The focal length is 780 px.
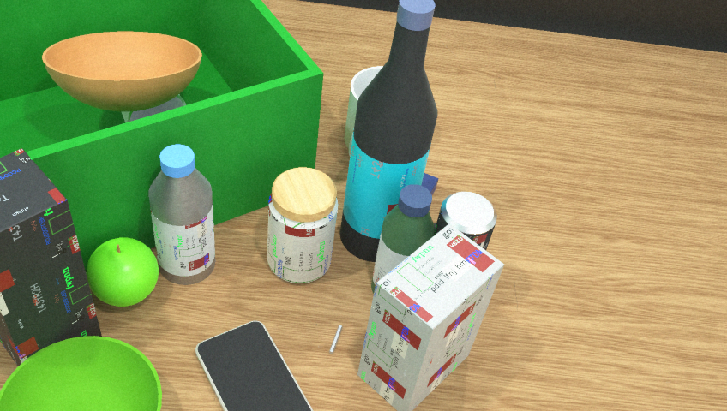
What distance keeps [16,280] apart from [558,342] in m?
0.513

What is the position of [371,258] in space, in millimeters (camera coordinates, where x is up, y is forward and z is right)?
(-57, 839, 9)

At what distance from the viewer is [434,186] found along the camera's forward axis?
35.65 inches

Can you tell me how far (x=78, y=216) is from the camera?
73.5cm

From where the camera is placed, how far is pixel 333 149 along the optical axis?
95.4 centimetres

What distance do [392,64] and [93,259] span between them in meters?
0.336

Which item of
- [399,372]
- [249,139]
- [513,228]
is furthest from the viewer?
[513,228]

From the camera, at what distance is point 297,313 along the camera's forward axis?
0.789 metres

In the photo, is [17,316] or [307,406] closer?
[17,316]

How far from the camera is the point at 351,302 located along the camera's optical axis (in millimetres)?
805

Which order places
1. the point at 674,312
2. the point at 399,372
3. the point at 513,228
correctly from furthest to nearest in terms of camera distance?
the point at 513,228 → the point at 674,312 → the point at 399,372

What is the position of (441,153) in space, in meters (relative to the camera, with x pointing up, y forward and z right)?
(0.064, 0.970, 0.097)

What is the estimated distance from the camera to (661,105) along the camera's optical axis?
1.083 meters

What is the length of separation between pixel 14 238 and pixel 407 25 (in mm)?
349

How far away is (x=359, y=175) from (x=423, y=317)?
0.192 meters

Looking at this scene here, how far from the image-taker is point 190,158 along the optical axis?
0.701m

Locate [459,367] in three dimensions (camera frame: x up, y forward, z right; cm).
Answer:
(-15.9, 76.7, 9.5)

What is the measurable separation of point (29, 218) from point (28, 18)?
0.404m

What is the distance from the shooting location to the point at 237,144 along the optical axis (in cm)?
78.5

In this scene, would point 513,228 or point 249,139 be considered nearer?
point 249,139

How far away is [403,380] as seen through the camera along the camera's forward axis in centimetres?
69.0

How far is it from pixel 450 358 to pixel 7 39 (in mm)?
613

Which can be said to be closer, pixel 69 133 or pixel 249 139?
pixel 249 139
